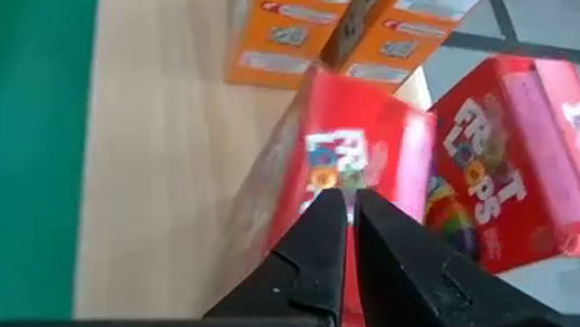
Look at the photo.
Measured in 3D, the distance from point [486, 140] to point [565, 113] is three centimetres.
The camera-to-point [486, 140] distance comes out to eighteen centimetres.
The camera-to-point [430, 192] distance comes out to twenty-one centimetres.
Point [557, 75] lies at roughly seventeen centimetres from the camera.
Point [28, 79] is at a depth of twenty-nine centimetres.
